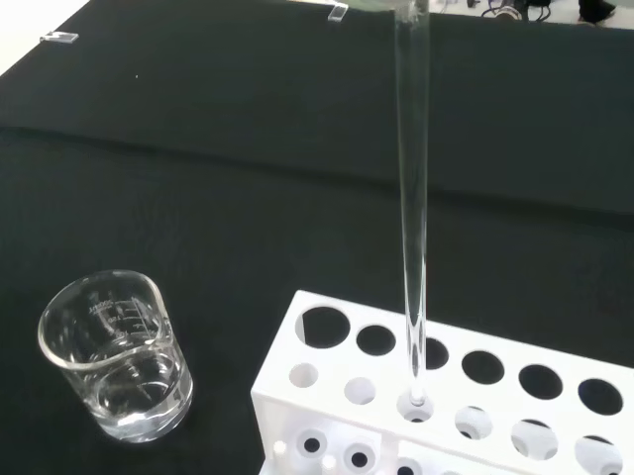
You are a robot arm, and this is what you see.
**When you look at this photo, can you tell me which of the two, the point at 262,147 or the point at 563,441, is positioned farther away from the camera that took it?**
the point at 262,147

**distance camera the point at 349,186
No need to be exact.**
560 millimeters

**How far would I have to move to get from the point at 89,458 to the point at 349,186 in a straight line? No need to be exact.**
309 millimeters

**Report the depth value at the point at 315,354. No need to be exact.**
329 millimeters

